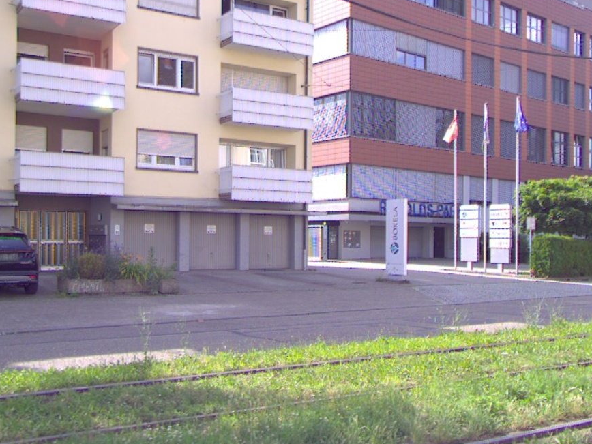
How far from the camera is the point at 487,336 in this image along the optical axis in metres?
10.4

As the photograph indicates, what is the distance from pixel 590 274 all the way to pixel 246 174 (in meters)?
14.2

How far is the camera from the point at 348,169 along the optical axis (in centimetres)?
4110

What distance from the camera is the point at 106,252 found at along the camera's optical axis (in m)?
17.5

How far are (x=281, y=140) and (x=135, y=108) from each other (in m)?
6.74

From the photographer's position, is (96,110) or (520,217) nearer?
(96,110)

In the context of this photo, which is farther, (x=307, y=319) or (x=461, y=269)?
(x=461, y=269)

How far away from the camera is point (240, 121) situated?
26.3m

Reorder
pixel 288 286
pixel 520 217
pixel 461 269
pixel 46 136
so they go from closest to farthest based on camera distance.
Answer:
pixel 288 286 → pixel 46 136 → pixel 461 269 → pixel 520 217

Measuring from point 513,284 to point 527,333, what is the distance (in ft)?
38.9

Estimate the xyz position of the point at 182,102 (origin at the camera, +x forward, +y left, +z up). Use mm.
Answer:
(24846, 4288, 4275)

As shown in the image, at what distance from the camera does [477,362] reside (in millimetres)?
8180

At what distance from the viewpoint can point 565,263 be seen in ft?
92.9

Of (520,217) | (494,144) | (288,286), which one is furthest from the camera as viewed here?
(494,144)

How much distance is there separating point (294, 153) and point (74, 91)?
969 cm

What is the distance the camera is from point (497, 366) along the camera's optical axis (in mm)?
6917

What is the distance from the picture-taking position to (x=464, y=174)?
48.9 m

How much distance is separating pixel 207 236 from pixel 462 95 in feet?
94.6

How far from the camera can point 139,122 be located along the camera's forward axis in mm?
23880

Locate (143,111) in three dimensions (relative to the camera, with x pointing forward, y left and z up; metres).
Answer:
(23.93, 5.53, 3.84)

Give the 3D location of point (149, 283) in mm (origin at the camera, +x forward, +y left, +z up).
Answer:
(17607, 3941, -1577)

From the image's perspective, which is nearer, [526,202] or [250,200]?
[250,200]

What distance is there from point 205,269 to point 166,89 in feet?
21.6
